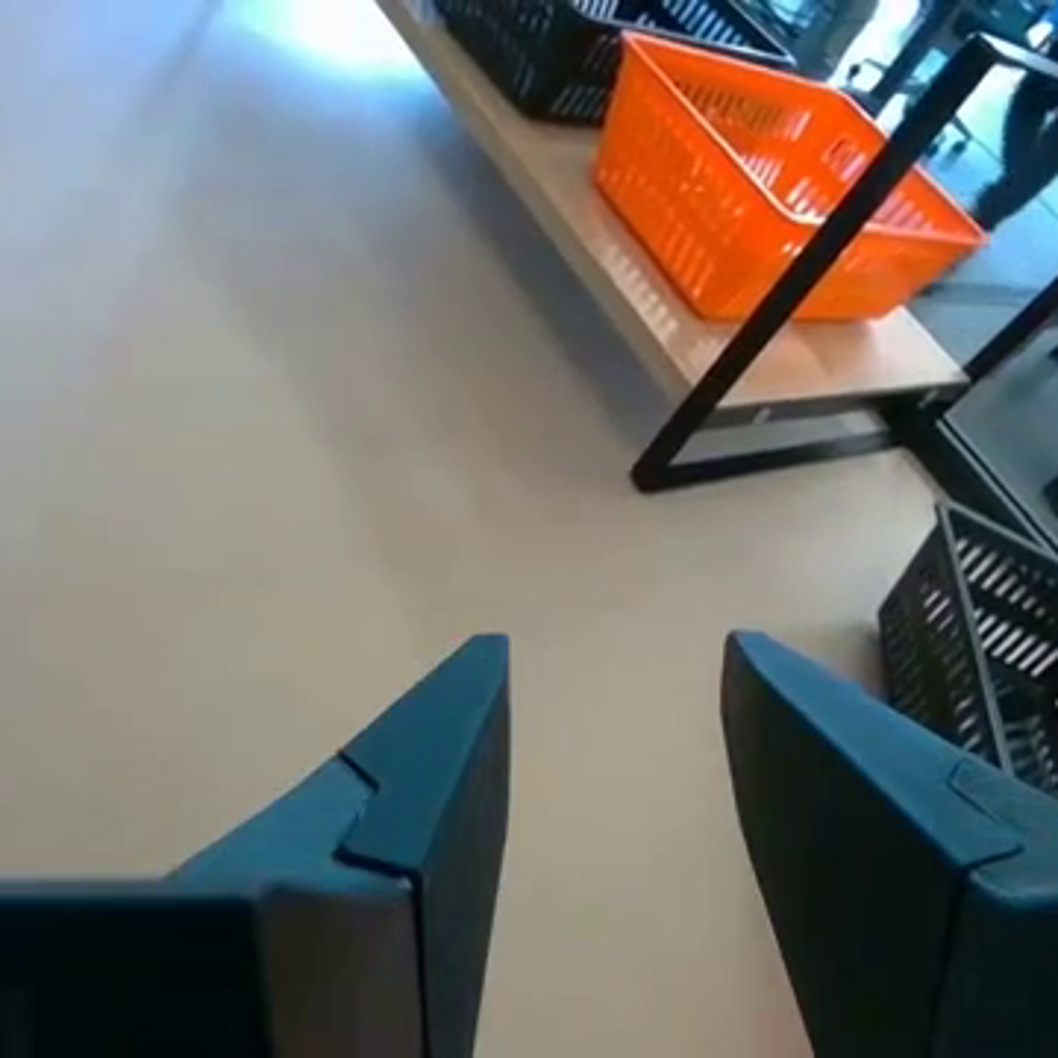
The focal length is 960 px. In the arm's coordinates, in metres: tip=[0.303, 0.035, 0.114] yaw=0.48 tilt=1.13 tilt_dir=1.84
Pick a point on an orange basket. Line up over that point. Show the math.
Orange basket: at (689, 148)
Going straight down, the gripper lands at: (343, 1005)
Gap right in the image: about 0.059 m
Gap up in the image: about 0.270 m
Image right, in the arm's axes = (cos(yaw), sin(yaw)) = (cos(0.48), sin(0.48)) = (0.887, 0.462)
Image up, in the arm's axes = (-sin(yaw), cos(yaw)) = (-0.462, 0.887)
Move = gap right * image right + gap up * image up = 0.059 * (0.887, 0.462) + 0.270 * (-0.462, 0.887) = (-0.072, 0.267) m
New position = tip + move = (0.303, 0.035) + (-0.072, 0.267) = (0.231, 0.302) m
Distance to move = sqrt((-0.072)^2 + 0.267^2) = 0.277 m
Lined up to begin with (within 0.02 m)? 0.277 >= 0.02, so no
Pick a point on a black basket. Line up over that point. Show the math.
Black basket: at (1030, 659)
Going straight down, the gripper lands at: (343, 1005)
Gap right in the image: about 0.254 m
Gap up in the image: about 0.159 m
Image right, in the arm's axes = (cos(yaw), sin(yaw)) = (cos(0.48), sin(0.48)) = (0.887, 0.462)
Image up, in the arm's axes = (-sin(yaw), cos(yaw)) = (-0.462, 0.887)
Move = gap right * image right + gap up * image up = 0.254 * (0.887, 0.462) + 0.159 * (-0.462, 0.887) = (0.152, 0.258) m
New position = tip + move = (0.303, 0.035) + (0.152, 0.258) = (0.455, 0.293) m
Distance to move = sqrt(0.152^2 + 0.258^2) = 0.299 m
Lined up to begin with (within 0.02 m)? 0.299 >= 0.02, so no
